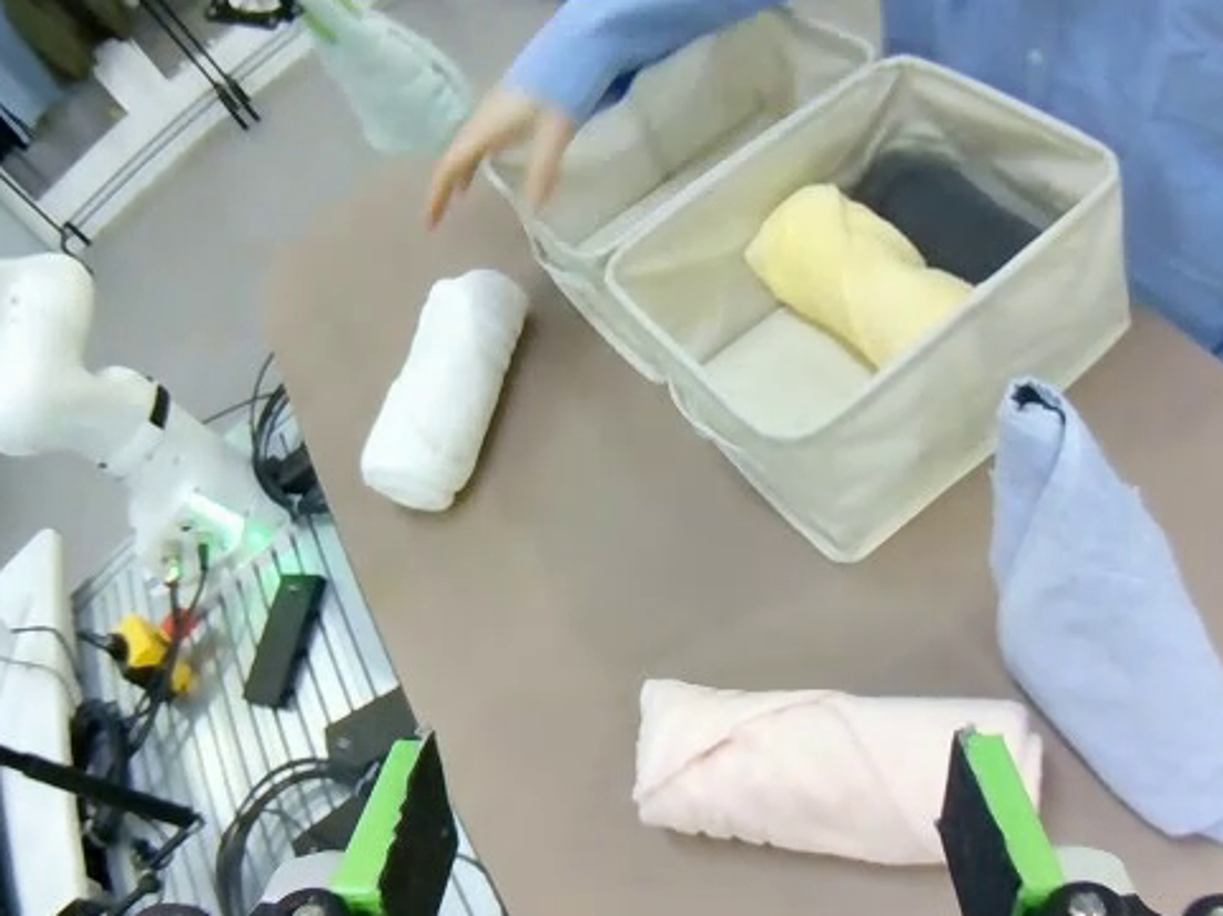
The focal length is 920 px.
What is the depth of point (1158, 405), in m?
0.552
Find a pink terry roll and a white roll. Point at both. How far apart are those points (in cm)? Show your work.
Pink terry roll: at (825, 772), depth ≈ 44.5 cm
White roll: at (418, 459), depth ≈ 67.5 cm
Offset in the image plane ≈ 31.7 cm
Depth offset = 67.5 − 44.5 = 23.0 cm
Straight-line distance = √(offset in the image plane² + depth offset²) = √(31.7² + 23.0²) = 39.2 cm
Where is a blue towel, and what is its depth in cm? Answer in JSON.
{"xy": [1102, 637], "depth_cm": 40.2}
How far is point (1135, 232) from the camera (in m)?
0.566
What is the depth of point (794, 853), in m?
0.503
